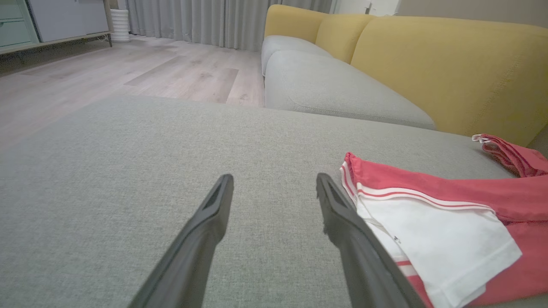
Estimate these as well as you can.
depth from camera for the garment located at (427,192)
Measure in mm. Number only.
246

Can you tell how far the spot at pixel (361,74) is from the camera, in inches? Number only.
42.6

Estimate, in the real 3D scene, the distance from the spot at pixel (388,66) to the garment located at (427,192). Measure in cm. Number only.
108.3

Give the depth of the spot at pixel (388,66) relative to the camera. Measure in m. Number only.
1.082

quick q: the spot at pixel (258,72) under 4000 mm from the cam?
yes

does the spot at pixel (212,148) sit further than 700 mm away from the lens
no

